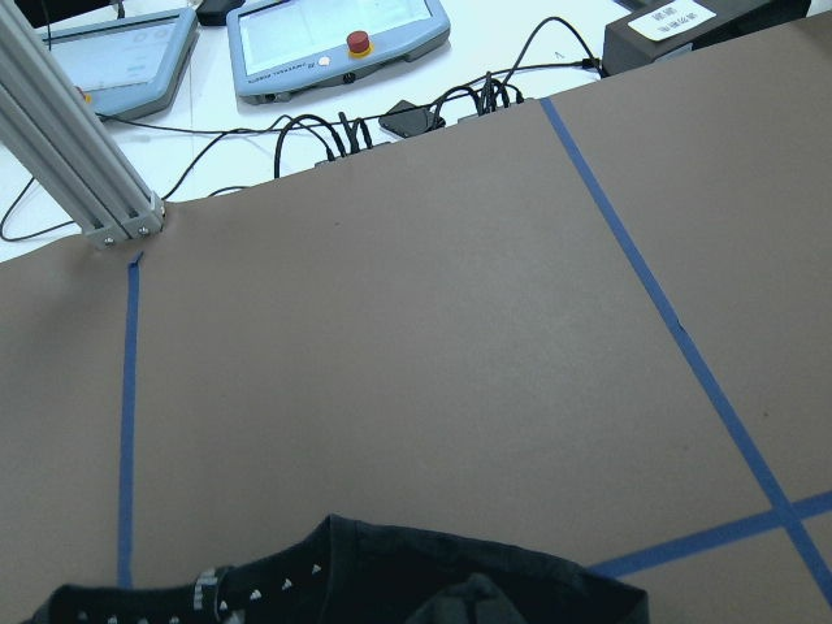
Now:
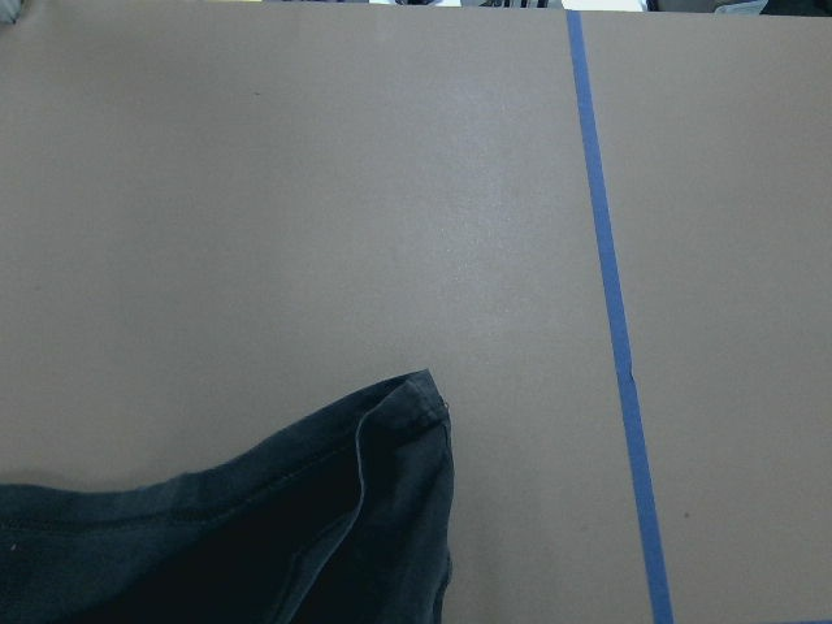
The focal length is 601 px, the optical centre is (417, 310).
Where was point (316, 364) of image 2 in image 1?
[436, 388]
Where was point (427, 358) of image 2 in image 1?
[518, 360]
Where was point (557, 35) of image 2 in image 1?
[537, 118]
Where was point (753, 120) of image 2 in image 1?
[708, 124]
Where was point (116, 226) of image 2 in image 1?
[265, 339]
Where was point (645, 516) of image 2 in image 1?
[731, 424]
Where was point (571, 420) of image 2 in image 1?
[645, 372]
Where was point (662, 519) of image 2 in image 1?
[746, 422]
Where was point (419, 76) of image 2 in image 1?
[447, 176]
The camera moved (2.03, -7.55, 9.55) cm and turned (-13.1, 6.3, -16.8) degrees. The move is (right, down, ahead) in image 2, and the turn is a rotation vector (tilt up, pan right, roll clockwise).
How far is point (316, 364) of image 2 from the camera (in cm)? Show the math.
Match in image 1: (436, 388)
Lens distortion: small
Without the rotation = (436, 388) rotated by (13.1, -6.3, 16.8) degrees = (367, 244)
Shift in y = 244 - 364 = -120 px
Pixels from centre = 244 - 310 = -66 px
Depth = (focal length * move down - pixels from centre * move ahead) / shift = (601 * (-7.55) - (-66) * 9.55) / (-120) = (-4537.55 - (-630.3)) / (-120) = -3907.25 / (-120) = 32.6 cm
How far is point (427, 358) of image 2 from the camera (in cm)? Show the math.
Match in image 1: (518, 360)
Lens distortion: small
Without the rotation = (518, 360) rotated by (13.1, -6.3, 16.8) degrees = (453, 241)
Shift in y = 241 - 358 = -117 px
Pixels from centre = 241 - 310 = -69 px
Depth = (focal length * move down - pixels from centre * move ahead) / shift = (601 * (-7.55) - (-69) * 9.55) / (-117) = (-4537.55 - (-658.95)) / (-117) = -3878.6 / (-117) = 33.2 cm
